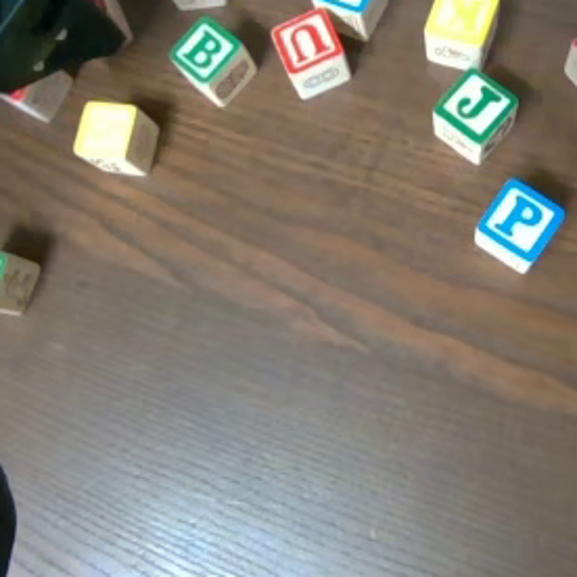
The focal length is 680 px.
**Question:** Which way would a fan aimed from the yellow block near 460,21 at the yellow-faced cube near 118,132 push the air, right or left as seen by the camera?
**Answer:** left

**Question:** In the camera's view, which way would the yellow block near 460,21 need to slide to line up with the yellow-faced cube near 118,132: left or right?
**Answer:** left

